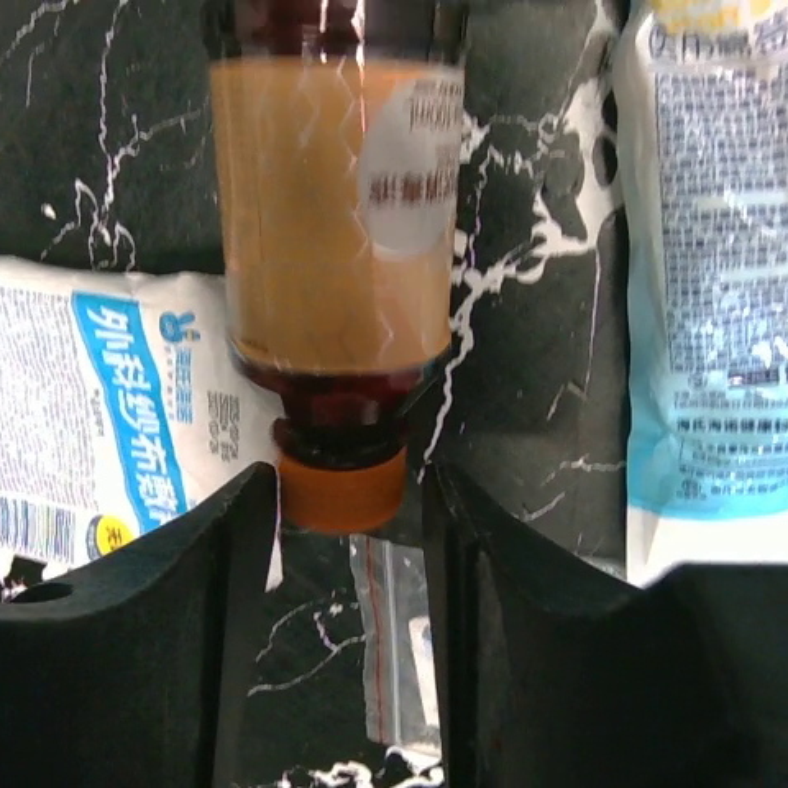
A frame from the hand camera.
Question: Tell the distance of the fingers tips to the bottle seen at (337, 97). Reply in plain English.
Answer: From the fingertips, the distance to the bottle seen at (337, 97) comes to 8.2 cm.

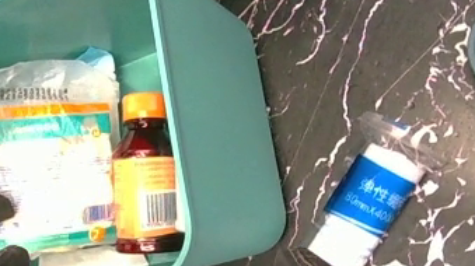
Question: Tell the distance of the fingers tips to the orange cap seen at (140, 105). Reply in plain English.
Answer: From the fingertips, the distance to the orange cap seen at (140, 105) comes to 20.3 cm.

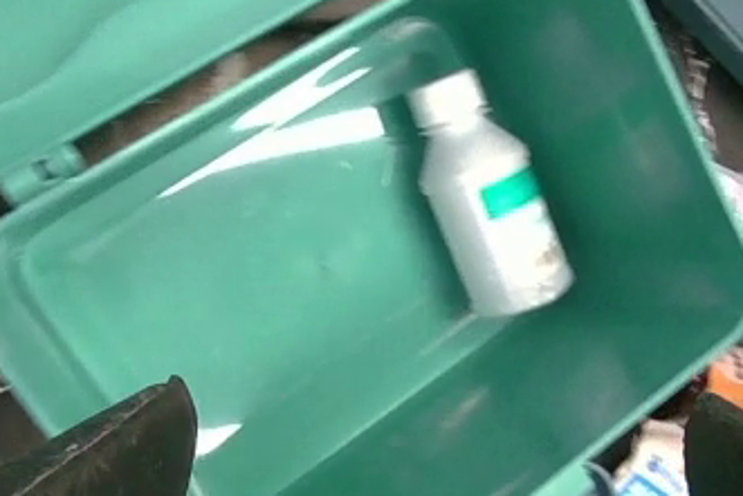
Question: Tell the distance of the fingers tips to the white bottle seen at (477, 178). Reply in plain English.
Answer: From the fingertips, the distance to the white bottle seen at (477, 178) comes to 21.0 cm.

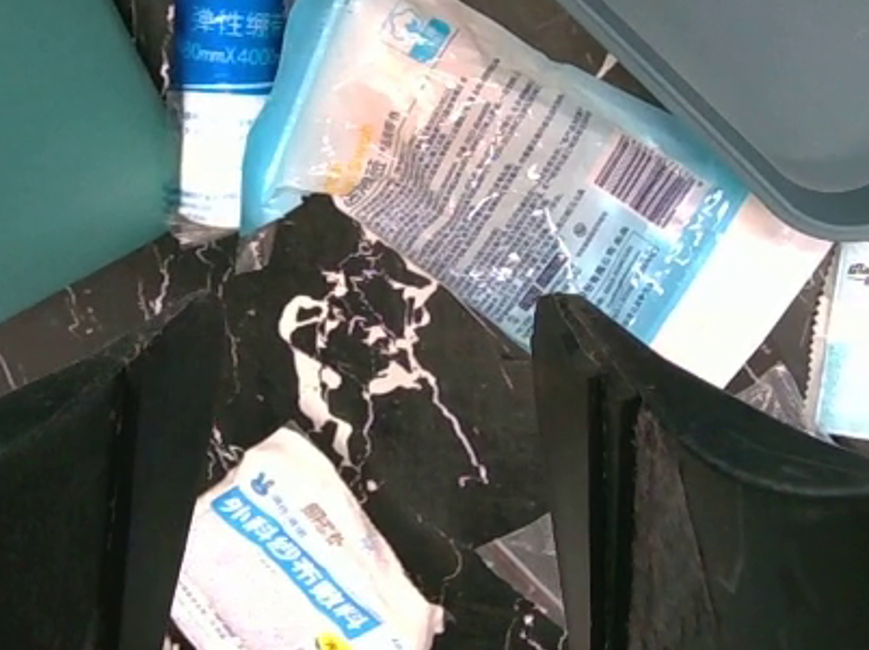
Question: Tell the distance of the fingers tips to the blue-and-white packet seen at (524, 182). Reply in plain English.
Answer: From the fingertips, the distance to the blue-and-white packet seen at (524, 182) comes to 9.5 cm.

